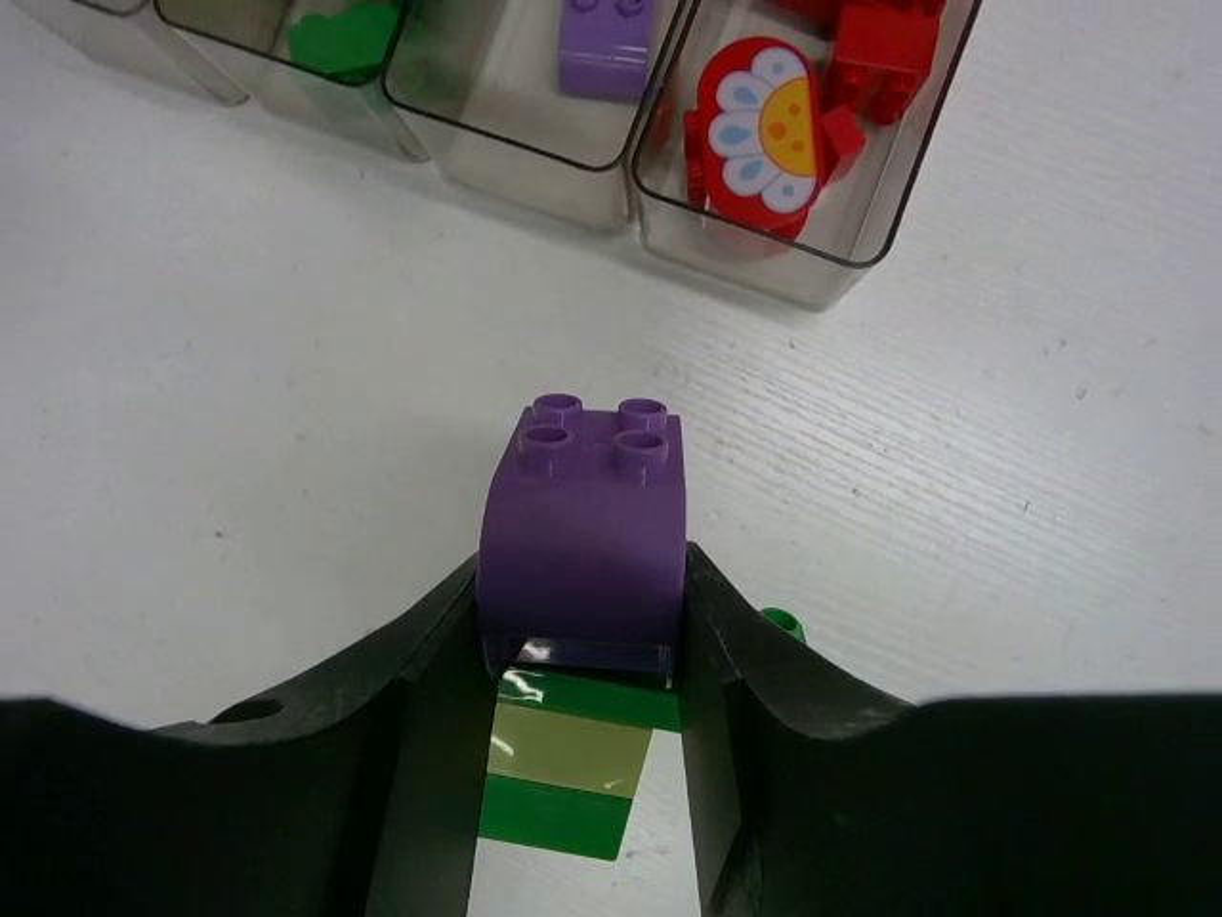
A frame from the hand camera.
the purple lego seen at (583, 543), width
About 3.1 cm
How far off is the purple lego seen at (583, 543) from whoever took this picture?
About 11.6 cm
